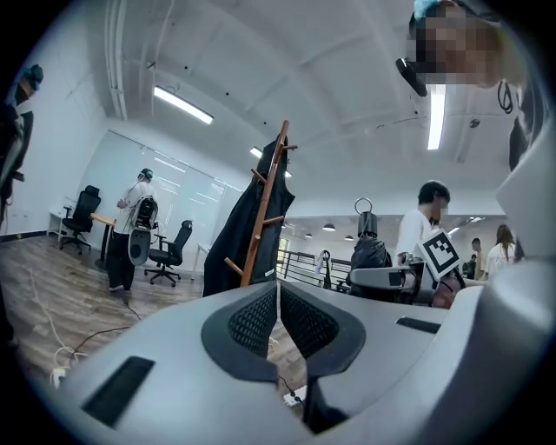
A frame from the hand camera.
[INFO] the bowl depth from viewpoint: No bowl in view
[INFO] estimated depth of the coat stand: 52.7 centimetres
[INFO] line length the spot at (327, 110) to the spot at (286, 305): 327.9 centimetres
